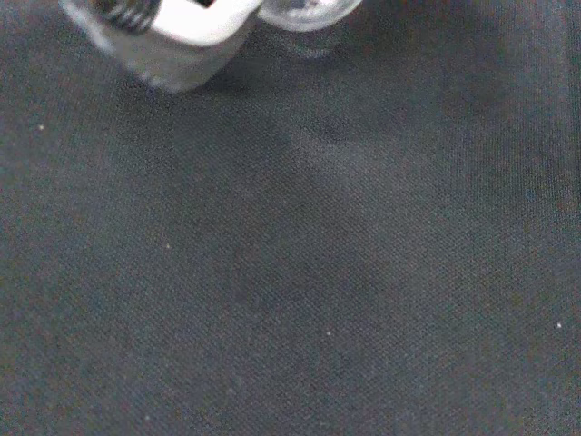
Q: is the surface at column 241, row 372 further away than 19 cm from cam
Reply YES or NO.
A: NO
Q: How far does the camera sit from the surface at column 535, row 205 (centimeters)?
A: 13.6 cm
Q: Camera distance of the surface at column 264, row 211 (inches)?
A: 4.9 in
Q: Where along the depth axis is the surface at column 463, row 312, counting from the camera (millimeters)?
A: 124 mm
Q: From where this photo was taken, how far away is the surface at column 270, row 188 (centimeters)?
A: 12.7 cm
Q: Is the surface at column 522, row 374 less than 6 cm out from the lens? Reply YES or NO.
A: NO
